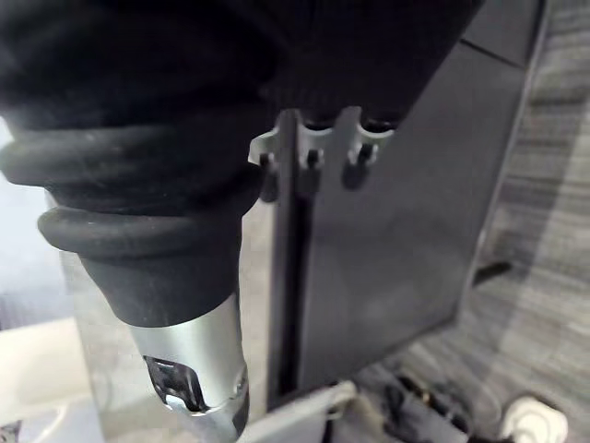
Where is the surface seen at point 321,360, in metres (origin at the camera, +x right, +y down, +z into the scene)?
(0.042, 0.164, 0.352)

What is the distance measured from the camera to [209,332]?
0.075 m

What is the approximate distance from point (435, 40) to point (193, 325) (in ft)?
0.297

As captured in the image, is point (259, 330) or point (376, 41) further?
point (259, 330)

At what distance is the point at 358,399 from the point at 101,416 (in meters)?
0.985

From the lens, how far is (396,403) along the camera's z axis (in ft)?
2.647

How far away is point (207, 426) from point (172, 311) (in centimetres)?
4.6

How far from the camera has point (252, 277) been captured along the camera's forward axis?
10.25 inches

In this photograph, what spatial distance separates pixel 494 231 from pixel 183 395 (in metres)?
0.678

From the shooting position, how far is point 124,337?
0.716ft

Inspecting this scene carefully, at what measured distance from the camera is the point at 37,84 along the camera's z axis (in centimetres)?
3.8

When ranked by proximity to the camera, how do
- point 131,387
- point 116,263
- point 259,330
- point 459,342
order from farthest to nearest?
point 459,342, point 259,330, point 131,387, point 116,263

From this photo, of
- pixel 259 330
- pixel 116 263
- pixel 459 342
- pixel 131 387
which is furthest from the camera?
pixel 459 342

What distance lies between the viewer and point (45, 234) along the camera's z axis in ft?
0.191

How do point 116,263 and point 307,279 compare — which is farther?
point 307,279

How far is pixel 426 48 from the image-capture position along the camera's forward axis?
0.066 m

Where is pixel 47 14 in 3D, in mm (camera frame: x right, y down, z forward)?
(-29, -27, 33)

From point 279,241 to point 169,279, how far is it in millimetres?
202

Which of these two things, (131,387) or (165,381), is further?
(131,387)

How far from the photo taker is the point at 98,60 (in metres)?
0.037

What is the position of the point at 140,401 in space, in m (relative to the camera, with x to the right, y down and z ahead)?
(-0.130, 0.150, 0.242)

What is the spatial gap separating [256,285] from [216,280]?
20.0 centimetres

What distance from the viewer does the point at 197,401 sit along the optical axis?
82 mm
